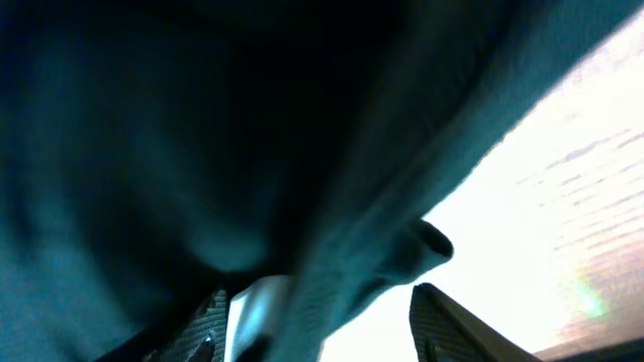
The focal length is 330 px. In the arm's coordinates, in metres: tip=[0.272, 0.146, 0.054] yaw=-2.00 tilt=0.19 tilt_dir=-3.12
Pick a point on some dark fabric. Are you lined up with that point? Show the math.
Dark fabric: at (239, 136)
Where the gripper would land: (308, 181)
Offset right in the picture ≈ -0.027 m
Offset up in the picture ≈ 0.022 m
Picture right, in the arm's axes = (cos(yaw), sin(yaw)) = (cos(-2.00), sin(-2.00)) = (-0.416, -0.909)
Picture up, in the arm's axes = (-sin(yaw), cos(yaw)) = (0.909, -0.416)
Move = offset right × picture right + offset up × picture up = -0.027 × (-0.416, -0.909) + 0.022 × (0.909, -0.416) = (0.031, 0.015) m
New position = tip + move = (0.272, 0.146) + (0.031, 0.015) = (0.303, 0.161) m
Distance to move = √(0.031² + 0.015²) = 0.034 m
Lined up (within 0.02 m)? 0.034 ≥ 0.02, so no
